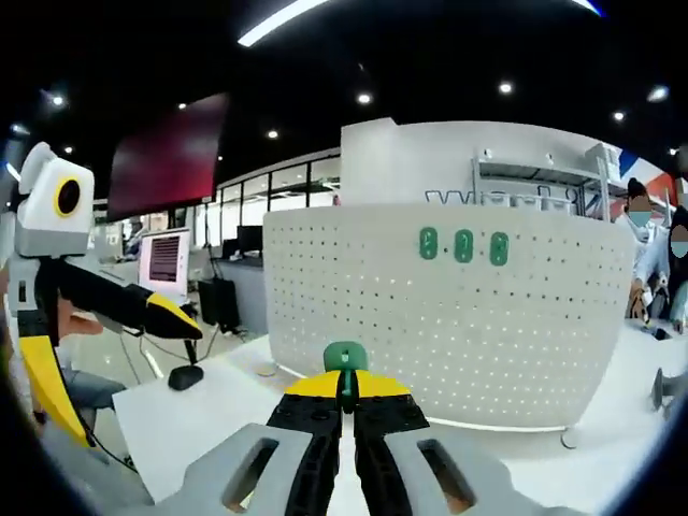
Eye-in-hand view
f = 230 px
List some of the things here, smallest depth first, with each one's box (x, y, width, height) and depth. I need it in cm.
white pegboard: [264, 205, 369, 223]; 27.0 cm
black computer mouse: [168, 366, 36, 25]; 36.1 cm
computer monitor: [139, 228, 51, 76]; 61.2 cm
computer monitor: [221, 239, 18, 21]; 266.6 cm
computer monitor: [238, 226, 25, 28]; 278.5 cm

